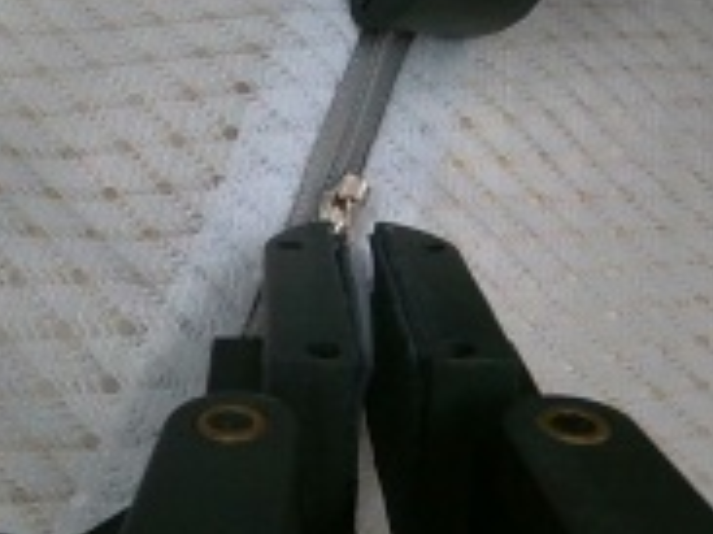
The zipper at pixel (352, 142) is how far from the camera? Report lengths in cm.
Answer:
12.3 cm.
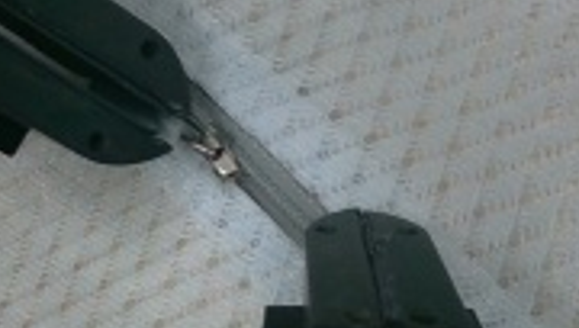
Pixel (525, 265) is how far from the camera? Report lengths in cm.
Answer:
10.3 cm.
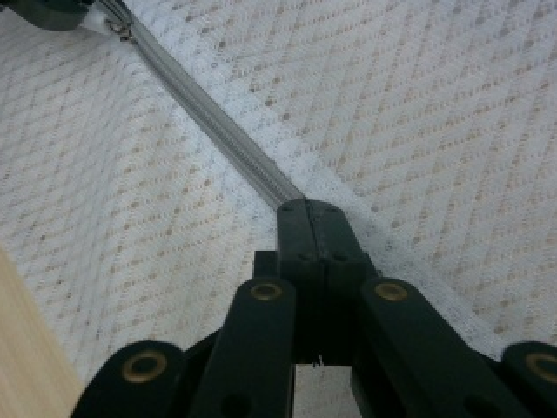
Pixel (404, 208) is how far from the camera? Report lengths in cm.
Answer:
10.9 cm.
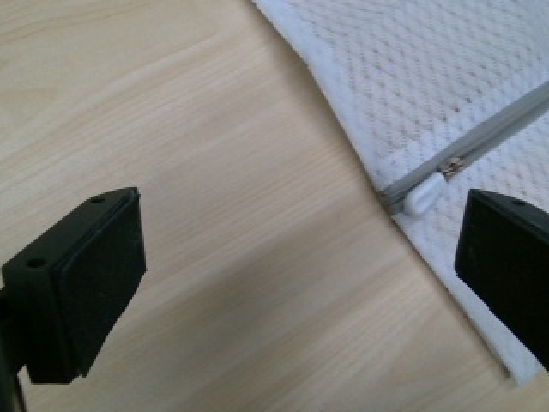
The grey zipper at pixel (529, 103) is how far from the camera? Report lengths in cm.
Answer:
18.4 cm.
